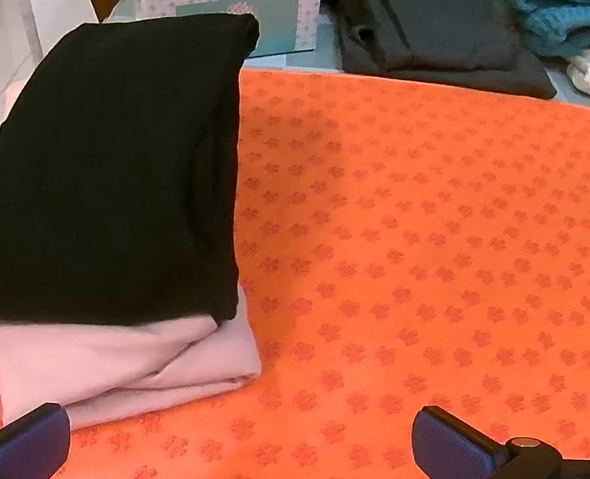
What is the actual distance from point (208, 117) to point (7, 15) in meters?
2.792

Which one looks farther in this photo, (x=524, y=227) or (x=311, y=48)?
(x=311, y=48)

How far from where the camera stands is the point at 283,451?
0.241 metres

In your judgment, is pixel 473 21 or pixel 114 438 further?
pixel 473 21

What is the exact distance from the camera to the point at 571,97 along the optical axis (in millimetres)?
504

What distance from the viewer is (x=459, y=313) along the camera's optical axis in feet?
1.000

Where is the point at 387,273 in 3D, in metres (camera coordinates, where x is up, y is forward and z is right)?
(-0.020, 0.321, 0.057)

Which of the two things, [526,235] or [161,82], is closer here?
[161,82]

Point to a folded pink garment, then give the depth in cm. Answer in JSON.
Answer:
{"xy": [125, 369], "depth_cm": 23.6}

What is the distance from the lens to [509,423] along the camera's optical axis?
0.848ft

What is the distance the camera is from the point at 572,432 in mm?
256

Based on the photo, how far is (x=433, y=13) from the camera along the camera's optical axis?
478 mm

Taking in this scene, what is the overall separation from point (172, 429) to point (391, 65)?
36.6 cm

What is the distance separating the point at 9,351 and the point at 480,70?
45.8 cm

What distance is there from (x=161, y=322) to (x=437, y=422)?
6.32 inches

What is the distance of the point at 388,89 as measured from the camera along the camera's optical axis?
1.513 ft

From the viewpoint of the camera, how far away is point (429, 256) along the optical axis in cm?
33.3

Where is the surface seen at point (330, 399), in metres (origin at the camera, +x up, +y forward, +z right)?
(-0.081, 0.262, 0.019)

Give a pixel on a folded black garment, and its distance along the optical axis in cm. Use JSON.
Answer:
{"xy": [118, 170], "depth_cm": 24.5}
